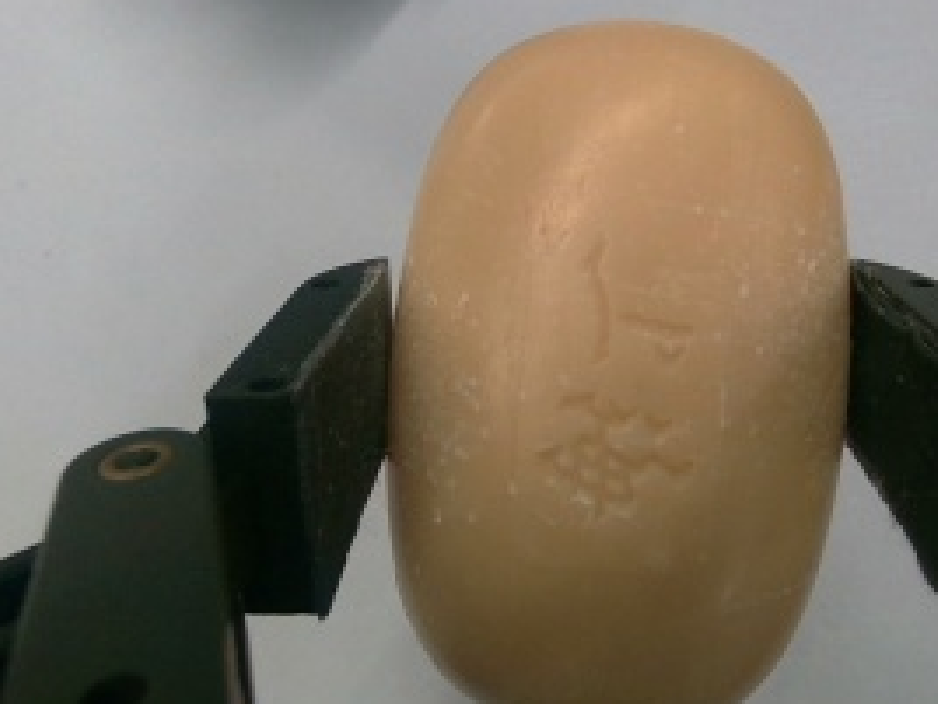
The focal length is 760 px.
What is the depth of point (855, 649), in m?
0.17
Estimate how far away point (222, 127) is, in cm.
20.5
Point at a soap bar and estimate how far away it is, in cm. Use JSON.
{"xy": [621, 352], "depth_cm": 7.9}
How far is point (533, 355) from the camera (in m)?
0.08
